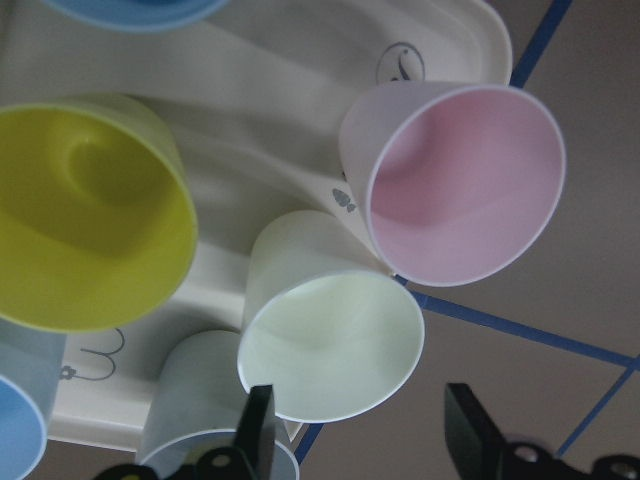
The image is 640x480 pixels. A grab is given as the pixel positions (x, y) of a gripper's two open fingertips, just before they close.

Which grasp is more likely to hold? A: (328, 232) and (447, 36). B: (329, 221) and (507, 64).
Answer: B

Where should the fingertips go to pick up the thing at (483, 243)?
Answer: [[340, 233], [501, 63]]

